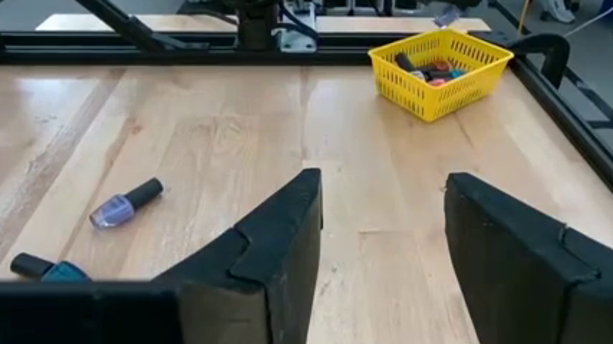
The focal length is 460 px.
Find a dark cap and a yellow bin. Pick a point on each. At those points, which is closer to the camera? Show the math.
Dark cap: at (139, 197), depth ≈ 40.0 cm
Yellow bin: at (450, 46), depth ≈ 64.6 cm
Comparison: 40.0 < 64.6
Answer: dark cap
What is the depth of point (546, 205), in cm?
42.9
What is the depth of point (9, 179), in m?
0.431
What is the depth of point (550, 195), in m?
0.441
